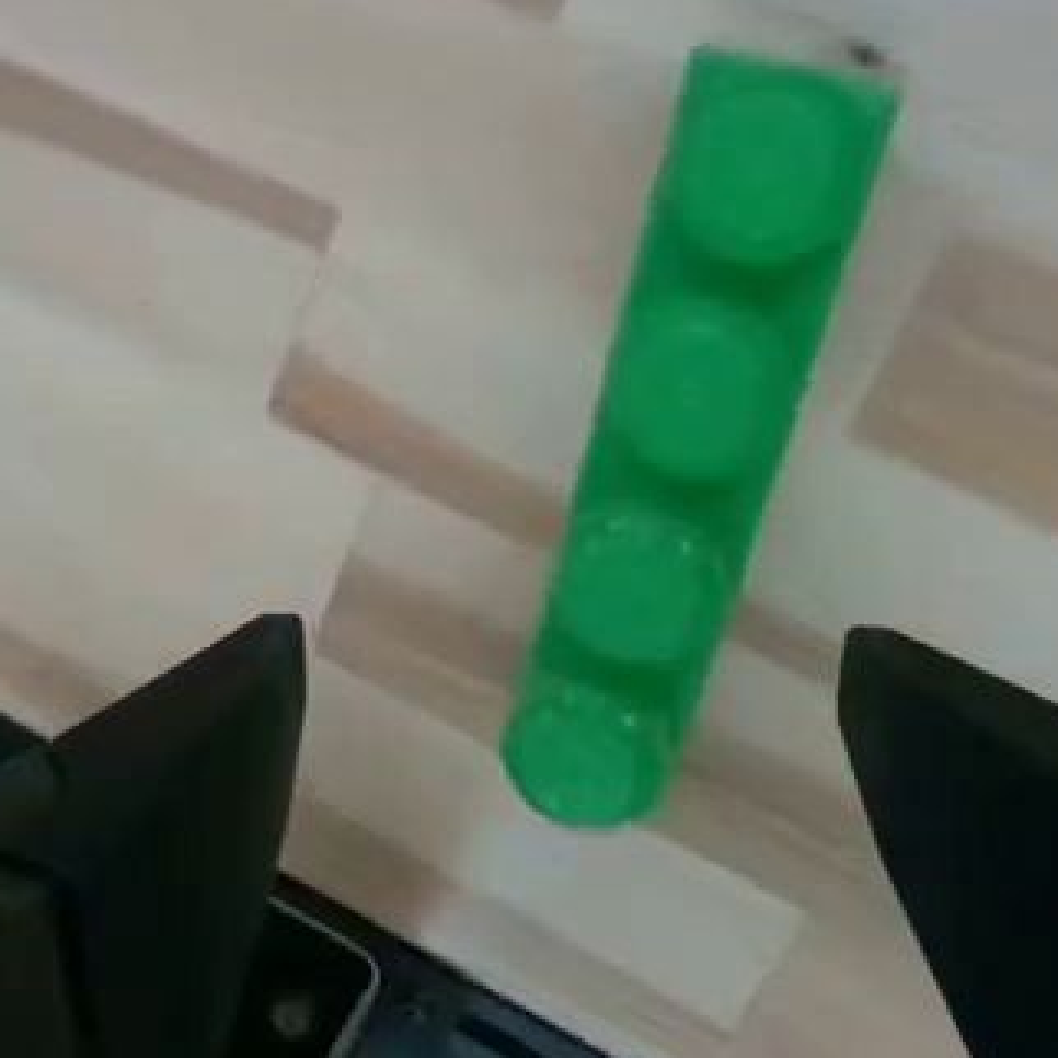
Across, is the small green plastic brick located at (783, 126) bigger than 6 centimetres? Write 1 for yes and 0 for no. 0
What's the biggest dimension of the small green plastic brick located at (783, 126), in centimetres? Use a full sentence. The estimated length of the small green plastic brick located at (783, 126) is 11.9 centimetres.
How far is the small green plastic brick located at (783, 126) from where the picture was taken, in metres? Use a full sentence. The depth of the small green plastic brick located at (783, 126) is 0.140 metres.
